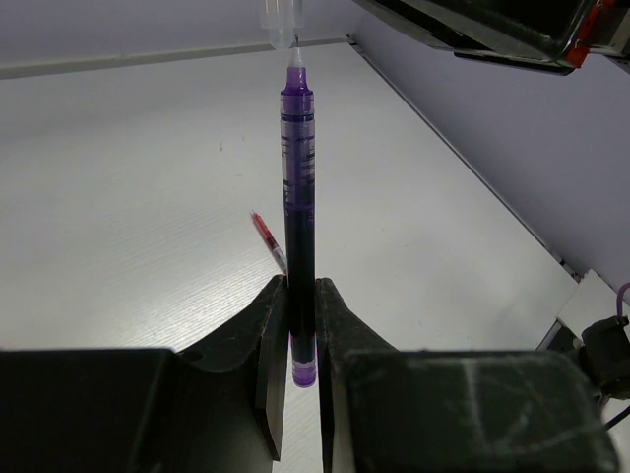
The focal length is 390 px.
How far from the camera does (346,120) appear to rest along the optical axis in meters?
0.707

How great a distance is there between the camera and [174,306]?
41.0 cm

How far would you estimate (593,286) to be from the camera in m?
0.710

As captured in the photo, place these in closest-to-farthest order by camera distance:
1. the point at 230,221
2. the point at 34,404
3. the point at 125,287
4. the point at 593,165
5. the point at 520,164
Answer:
the point at 34,404 < the point at 125,287 < the point at 230,221 < the point at 593,165 < the point at 520,164

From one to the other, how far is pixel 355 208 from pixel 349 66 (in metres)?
0.394

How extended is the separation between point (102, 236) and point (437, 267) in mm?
457

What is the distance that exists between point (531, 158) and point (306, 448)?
2.209 feet

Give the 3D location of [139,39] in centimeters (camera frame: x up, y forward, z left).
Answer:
(32.5, 61.4, 28.8)

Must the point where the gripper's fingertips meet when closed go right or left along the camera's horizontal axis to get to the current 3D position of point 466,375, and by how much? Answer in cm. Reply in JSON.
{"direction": "right", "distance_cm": 1.8}

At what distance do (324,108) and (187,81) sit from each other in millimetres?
239

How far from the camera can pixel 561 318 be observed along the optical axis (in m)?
0.630

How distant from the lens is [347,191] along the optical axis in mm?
608

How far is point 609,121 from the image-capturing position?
64.0 cm

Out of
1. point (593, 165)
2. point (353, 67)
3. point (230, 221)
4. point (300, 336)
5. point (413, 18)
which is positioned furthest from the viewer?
point (353, 67)

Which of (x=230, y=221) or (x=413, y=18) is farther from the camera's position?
(x=230, y=221)

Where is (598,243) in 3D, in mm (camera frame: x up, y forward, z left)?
(-3, 719, -530)

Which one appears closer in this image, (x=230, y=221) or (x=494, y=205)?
(x=230, y=221)

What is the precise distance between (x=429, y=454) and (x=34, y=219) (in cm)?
48.8

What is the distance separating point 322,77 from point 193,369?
793 millimetres

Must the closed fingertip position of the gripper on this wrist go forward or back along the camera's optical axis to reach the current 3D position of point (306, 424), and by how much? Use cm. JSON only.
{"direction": "forward", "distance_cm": 24.7}

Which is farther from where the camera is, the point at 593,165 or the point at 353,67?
the point at 353,67

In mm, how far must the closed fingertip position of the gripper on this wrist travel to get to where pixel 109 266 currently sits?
336

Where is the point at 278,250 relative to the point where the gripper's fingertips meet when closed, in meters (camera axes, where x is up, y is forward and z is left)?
(0.005, 0.341, 0.045)

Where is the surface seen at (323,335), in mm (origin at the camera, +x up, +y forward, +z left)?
(-21, 88, -1)

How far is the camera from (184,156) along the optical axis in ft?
1.722

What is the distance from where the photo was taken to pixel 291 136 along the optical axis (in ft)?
0.350

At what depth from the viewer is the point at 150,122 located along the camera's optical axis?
53.3 cm
